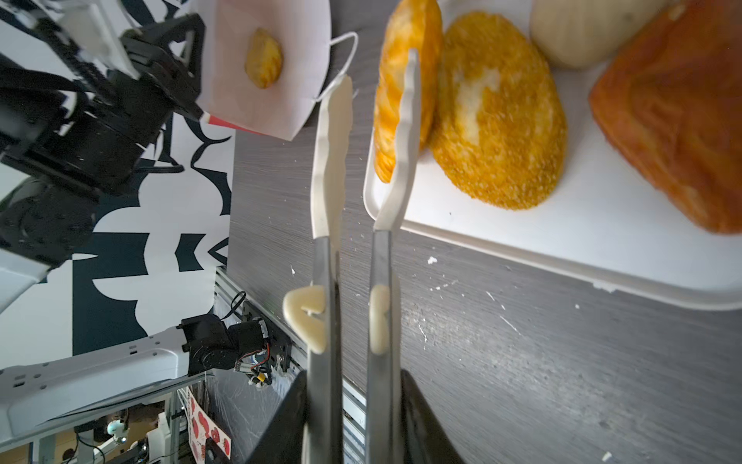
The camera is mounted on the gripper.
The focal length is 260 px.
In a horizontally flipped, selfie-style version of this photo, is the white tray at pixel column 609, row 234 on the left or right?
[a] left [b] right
[a] left
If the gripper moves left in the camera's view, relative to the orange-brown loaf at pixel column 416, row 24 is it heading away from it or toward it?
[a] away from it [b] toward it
[a] away from it
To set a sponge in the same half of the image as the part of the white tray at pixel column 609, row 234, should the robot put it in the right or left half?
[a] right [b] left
[a] right
